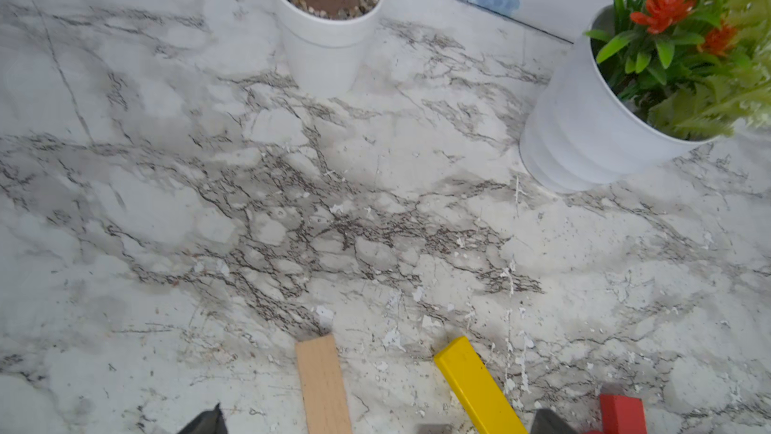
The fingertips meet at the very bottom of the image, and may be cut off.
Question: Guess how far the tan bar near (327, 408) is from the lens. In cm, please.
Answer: 22.8 centimetres

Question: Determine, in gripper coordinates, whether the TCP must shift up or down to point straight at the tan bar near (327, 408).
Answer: down

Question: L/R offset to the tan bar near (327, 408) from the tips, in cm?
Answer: left by 3.1 centimetres

